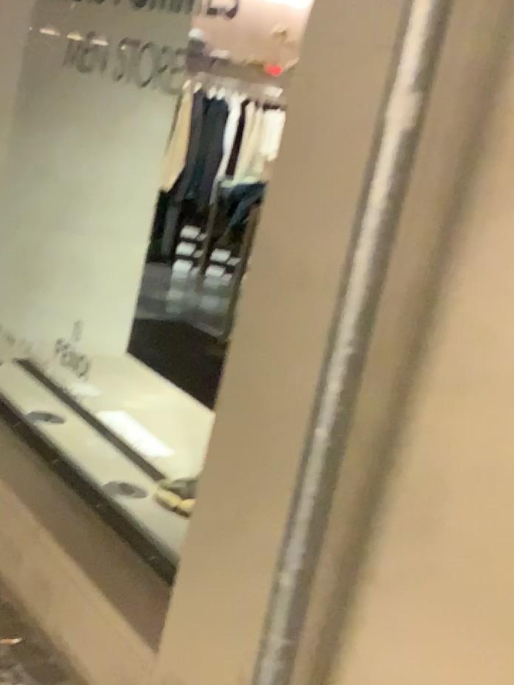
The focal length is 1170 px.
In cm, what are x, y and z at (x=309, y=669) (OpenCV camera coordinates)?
(9, 53, 191)

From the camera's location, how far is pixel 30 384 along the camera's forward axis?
13.5 feet

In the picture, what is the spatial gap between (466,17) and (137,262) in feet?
10.0

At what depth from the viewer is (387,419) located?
187 centimetres

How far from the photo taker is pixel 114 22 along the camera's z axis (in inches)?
178

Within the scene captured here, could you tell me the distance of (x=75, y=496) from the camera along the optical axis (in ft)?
10.2

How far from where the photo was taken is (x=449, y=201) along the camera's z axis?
1.82 meters

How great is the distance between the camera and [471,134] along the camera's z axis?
179 cm

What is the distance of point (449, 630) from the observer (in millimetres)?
1727

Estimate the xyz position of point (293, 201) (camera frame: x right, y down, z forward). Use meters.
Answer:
(0.06, -0.25, 2.12)

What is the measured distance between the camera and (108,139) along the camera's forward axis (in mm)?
4622

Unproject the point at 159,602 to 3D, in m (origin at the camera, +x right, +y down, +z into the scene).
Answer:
(-0.21, 0.57, 2.53)

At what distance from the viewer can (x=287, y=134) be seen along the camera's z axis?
2146 mm
